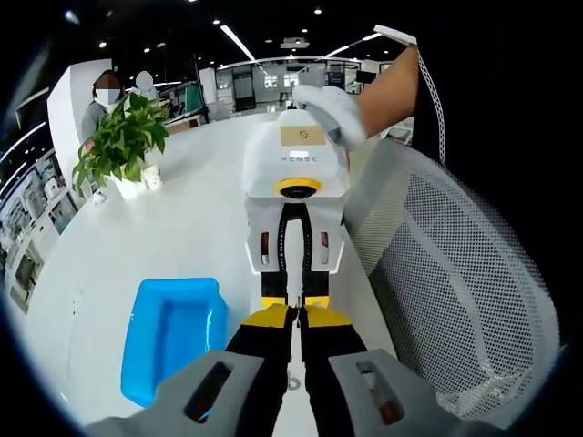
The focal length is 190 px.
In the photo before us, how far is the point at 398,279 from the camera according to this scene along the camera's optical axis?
0.234 meters

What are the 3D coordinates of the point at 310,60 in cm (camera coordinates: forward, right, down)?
(382.0, 41.0, -423.4)

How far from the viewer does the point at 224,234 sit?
1.077 feet

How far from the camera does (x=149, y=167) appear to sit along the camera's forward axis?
455mm

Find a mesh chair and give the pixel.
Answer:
[455, 301]

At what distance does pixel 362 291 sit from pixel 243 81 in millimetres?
5747

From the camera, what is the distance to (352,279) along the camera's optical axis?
246 mm

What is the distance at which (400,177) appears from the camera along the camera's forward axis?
10.06 inches

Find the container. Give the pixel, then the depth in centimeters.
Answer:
(174, 338), 17.6 centimeters

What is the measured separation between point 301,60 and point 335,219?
18.372 ft

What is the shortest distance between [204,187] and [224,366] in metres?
0.499

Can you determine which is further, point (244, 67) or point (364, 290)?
point (244, 67)

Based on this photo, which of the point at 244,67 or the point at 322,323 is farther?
the point at 244,67

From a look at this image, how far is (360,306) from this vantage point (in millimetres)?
213

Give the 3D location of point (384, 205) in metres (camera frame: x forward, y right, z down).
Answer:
(0.288, 0.146, -0.023)

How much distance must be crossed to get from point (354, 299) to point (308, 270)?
4.33 inches

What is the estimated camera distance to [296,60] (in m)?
3.827

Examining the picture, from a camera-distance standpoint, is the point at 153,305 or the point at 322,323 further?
the point at 153,305

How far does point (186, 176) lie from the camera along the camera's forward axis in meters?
0.549
